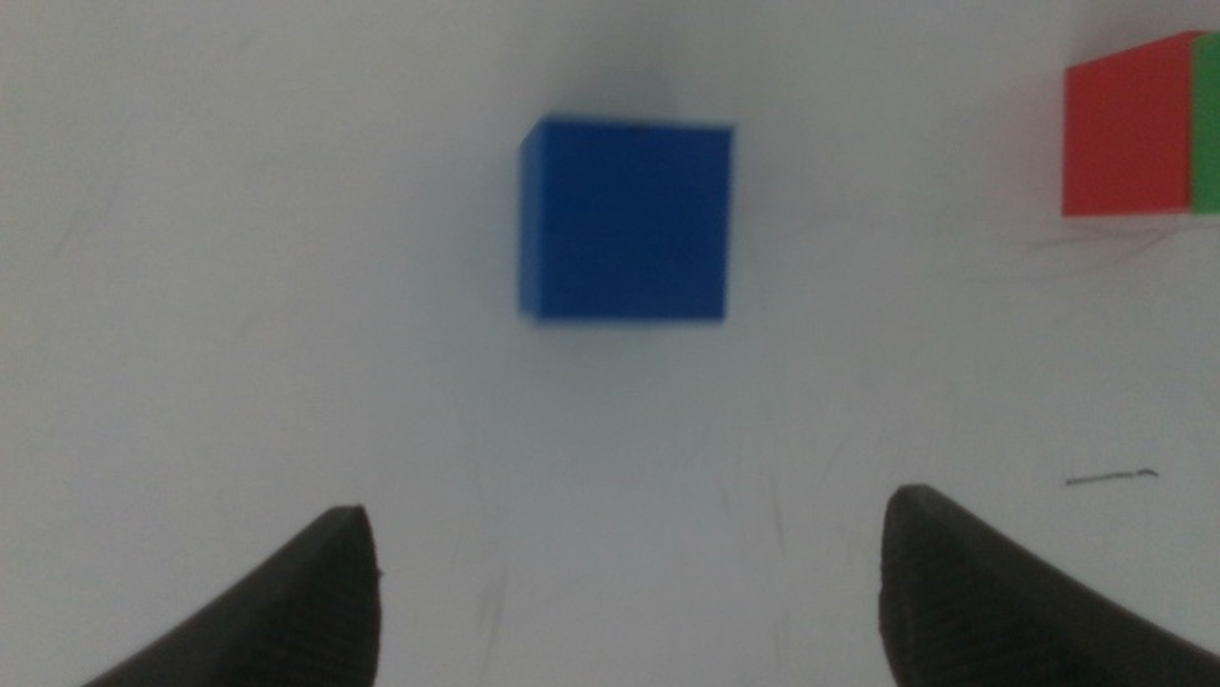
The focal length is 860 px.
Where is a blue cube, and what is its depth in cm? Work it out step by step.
Location: (624, 180)
Edge pixels: (623, 318), (626, 122)
Apparent size = √((626 - 623)² + (318 - 122)²) = 196 px
True size ≈ 5.2 cm
Distance from the camera = focal length · true size / apparent size = 860 · 5.2 / 196 = 22.8 cm
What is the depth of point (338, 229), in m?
0.257
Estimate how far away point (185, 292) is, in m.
0.250
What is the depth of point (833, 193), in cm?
29.0
